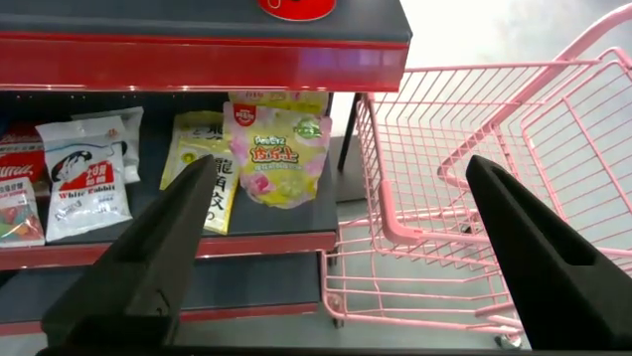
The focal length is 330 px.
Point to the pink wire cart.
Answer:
(392, 210)

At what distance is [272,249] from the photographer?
0.612 metres

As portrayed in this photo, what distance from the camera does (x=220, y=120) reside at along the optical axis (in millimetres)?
692

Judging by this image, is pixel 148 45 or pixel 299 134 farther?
pixel 299 134

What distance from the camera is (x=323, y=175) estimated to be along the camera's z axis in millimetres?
671

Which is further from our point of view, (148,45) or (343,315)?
(343,315)

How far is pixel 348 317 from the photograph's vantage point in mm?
882

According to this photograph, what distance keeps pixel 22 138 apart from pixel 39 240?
214 mm

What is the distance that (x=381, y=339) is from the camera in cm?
96.9

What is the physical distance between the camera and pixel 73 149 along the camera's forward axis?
1.914 feet

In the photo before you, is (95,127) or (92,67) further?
(95,127)

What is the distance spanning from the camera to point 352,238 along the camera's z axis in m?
1.124

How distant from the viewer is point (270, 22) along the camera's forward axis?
24.8 cm

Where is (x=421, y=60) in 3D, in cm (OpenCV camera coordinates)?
(56.0, -62.8, 174.3)

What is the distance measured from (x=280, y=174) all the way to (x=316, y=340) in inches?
24.78

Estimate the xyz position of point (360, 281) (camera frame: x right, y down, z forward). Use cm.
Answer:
(13.6, 32.7, 102.4)

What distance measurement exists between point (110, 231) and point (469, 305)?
998mm

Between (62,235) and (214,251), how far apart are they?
253 millimetres
